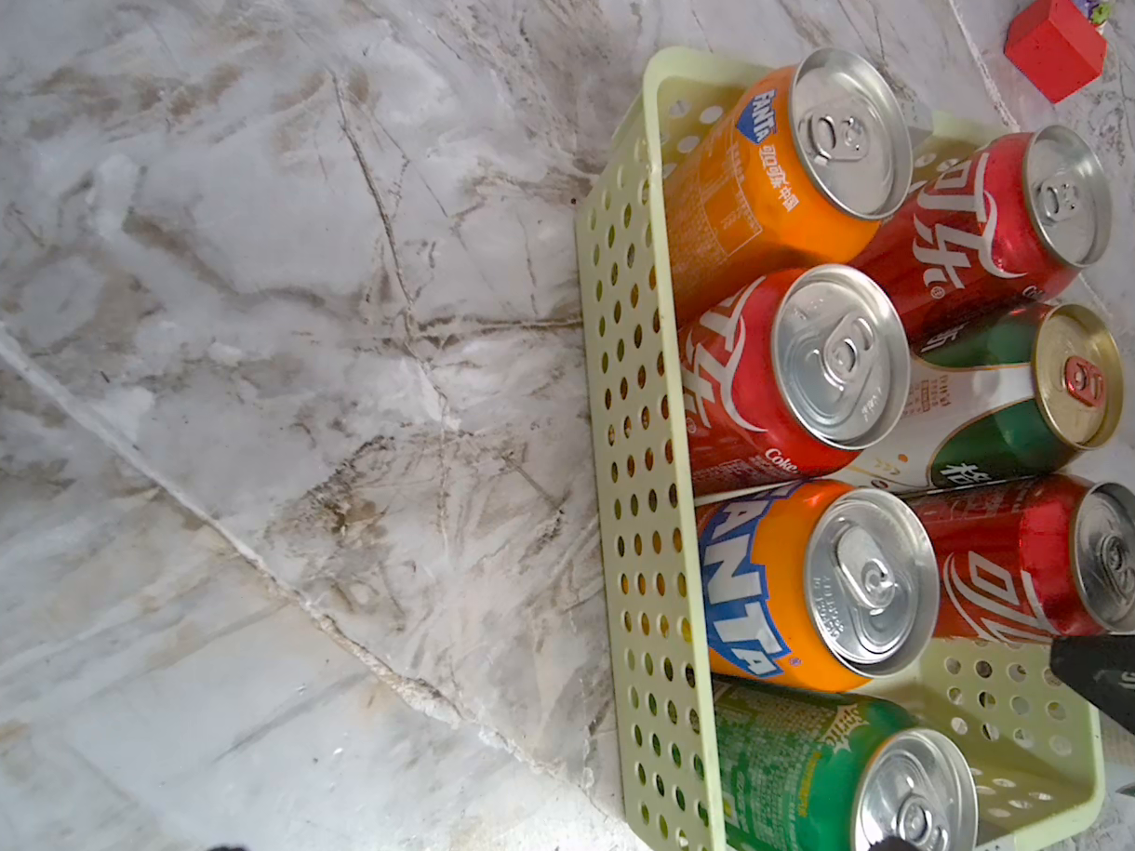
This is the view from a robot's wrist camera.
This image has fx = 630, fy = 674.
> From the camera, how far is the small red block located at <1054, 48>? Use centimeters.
41.8 cm
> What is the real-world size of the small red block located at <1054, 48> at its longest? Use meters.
0.064 m
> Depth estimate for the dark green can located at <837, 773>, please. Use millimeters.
189 mm
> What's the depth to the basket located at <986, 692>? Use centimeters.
31.9 cm
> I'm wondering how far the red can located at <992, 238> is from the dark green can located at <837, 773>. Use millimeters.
204 mm
